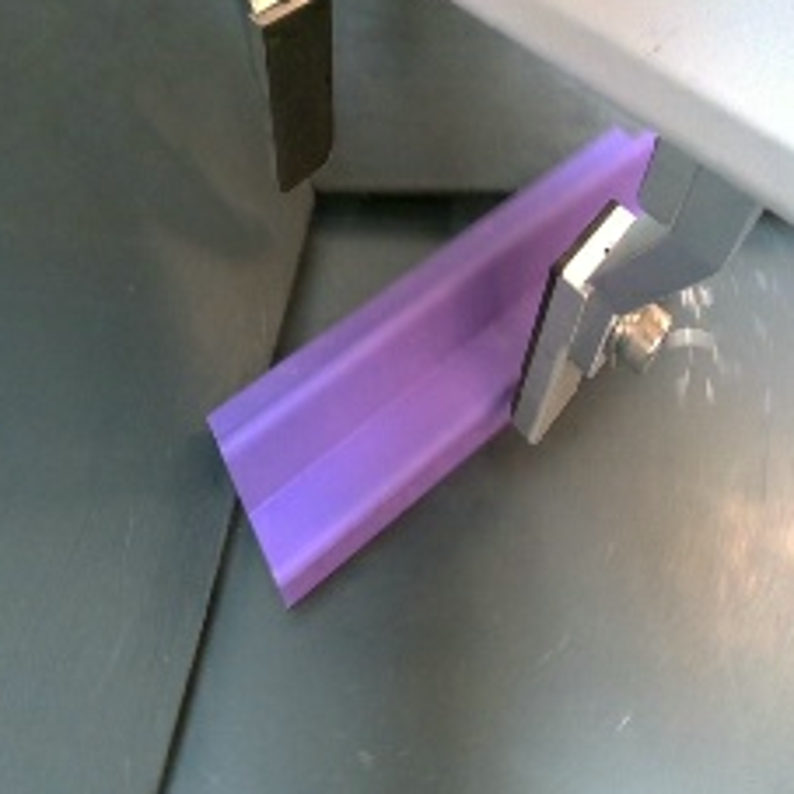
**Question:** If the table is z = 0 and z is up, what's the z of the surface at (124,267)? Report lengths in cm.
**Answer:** Relative to the table, the height of the surface at (124,267) is 4.4cm.

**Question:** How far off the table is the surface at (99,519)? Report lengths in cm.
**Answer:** Relative to the table, the height of the surface at (99,519) is 3.1cm.

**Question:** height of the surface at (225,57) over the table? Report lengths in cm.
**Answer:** Measured up from the table, the surface at (225,57) is at 4.5cm.

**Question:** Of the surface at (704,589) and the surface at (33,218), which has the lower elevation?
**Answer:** The one that's lower is the surface at (704,589).

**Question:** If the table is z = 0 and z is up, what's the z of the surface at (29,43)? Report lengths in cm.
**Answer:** Relative to the table, the height of the surface at (29,43) is 7.6cm.

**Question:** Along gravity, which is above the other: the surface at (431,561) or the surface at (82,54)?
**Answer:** The one that's higher is the surface at (82,54).

